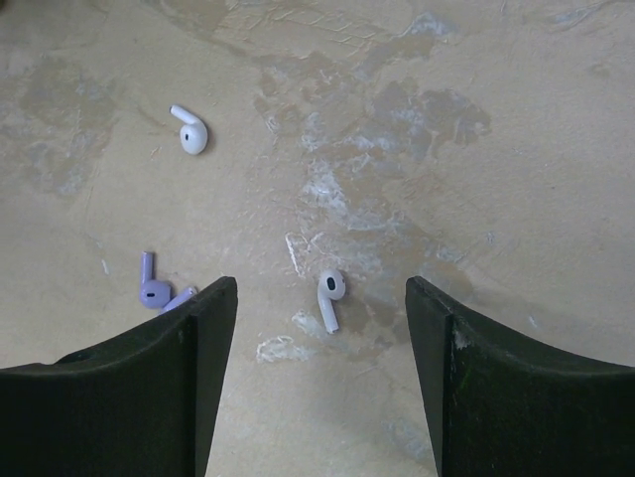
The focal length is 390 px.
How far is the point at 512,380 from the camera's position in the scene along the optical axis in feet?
0.218

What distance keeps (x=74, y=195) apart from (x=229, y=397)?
154 millimetres

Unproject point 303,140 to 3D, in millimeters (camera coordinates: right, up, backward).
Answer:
(-11, 56, -213)

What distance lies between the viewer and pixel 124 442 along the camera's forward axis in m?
0.068

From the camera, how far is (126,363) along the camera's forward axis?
0.229 feet

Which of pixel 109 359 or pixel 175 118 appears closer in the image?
pixel 109 359

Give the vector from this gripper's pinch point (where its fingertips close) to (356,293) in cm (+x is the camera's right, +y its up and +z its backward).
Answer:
(1.8, -1.0, -5.2)

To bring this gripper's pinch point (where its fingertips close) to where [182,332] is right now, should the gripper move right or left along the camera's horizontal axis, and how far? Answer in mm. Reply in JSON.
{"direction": "left", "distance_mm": 33}

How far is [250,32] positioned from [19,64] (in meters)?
0.158

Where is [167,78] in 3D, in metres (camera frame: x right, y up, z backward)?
(-0.094, 0.099, -0.231)

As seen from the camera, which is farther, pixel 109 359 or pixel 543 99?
pixel 543 99

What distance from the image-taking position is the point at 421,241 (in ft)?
0.649

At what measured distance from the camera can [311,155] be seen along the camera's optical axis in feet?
0.694

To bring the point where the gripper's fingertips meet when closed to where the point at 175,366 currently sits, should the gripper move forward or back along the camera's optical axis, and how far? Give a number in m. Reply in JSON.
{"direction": "back", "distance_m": 0.062}

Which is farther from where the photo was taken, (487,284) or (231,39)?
(231,39)

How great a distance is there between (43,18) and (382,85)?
0.743ft

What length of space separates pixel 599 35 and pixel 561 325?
5.65 inches

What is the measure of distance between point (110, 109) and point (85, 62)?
0.038 metres

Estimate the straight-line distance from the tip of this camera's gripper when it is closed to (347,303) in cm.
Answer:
5.6

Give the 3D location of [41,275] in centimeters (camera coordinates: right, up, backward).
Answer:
(-17.4, -2.0, -23.6)

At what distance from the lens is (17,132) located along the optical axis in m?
0.247

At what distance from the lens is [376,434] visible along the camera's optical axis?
0.195m

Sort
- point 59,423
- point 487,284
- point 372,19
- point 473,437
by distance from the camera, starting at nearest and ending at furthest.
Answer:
point 59,423 → point 473,437 → point 487,284 → point 372,19

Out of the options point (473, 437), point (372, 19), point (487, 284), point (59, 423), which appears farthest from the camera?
point (372, 19)

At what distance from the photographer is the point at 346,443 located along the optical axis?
0.197 m

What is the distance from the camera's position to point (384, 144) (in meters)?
0.205
